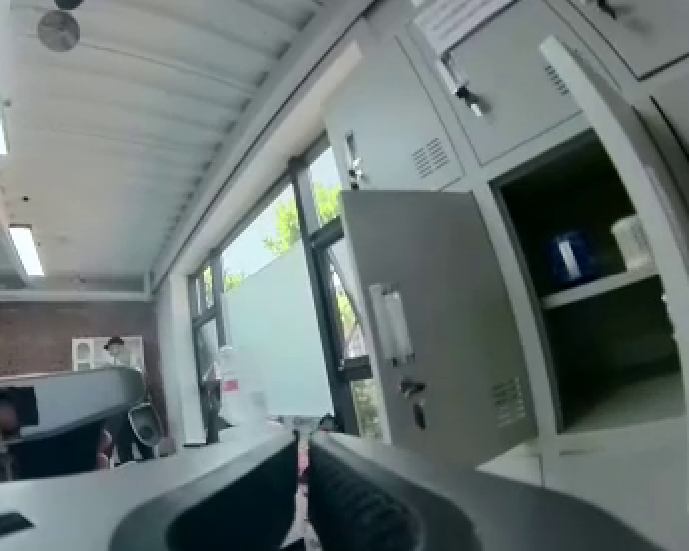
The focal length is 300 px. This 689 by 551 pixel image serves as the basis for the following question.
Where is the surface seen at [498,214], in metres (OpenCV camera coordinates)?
(0.254, -0.100, 0.471)

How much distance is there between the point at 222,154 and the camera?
218.5 cm

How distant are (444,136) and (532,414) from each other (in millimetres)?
502

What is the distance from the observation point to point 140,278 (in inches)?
157.09

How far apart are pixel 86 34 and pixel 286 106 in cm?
126.9

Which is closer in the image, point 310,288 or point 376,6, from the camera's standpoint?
point 376,6

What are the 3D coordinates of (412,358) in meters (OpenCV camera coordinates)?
(0.088, 0.105, 0.375)

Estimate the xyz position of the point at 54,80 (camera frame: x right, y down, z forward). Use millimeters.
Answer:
(-1702, -1210, 1136)

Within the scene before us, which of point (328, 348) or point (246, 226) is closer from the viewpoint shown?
point (328, 348)

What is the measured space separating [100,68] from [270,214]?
1.668 metres

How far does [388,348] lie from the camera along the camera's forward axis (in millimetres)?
370

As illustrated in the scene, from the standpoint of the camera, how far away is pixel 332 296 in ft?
6.176

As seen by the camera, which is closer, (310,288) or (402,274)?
(402,274)

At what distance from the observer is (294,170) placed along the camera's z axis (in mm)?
2127

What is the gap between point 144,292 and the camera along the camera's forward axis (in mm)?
3938

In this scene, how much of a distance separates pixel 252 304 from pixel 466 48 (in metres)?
2.478

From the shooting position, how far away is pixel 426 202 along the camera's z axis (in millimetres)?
469

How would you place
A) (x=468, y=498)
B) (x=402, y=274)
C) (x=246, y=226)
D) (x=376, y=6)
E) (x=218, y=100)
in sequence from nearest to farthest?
(x=468, y=498) → (x=402, y=274) → (x=376, y=6) → (x=218, y=100) → (x=246, y=226)

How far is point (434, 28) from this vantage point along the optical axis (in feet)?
1.788

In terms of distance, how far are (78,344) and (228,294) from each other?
2.570 meters

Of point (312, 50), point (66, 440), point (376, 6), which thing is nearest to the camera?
point (66, 440)

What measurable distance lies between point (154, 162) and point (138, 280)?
2658 millimetres

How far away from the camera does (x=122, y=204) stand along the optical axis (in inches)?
95.96
